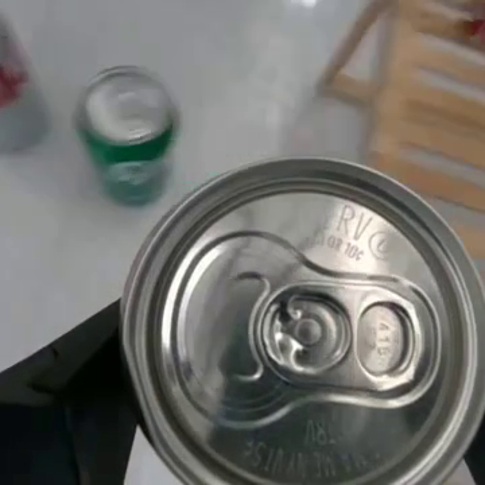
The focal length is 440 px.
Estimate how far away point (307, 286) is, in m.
0.066
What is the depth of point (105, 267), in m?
0.370
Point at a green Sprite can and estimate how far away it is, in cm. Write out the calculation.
Position in the image: (127, 109)
Edges: (89, 154), (175, 113)
Apparent size = sqrt((175 - 89)**2 + (154 - 113)**2) = 95 px
Physical size ~ 6.2 cm
Distance from the camera = focal length * physical size / apparent size = 440 * 6.2 / 95 = 28.7 cm
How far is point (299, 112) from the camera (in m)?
0.442
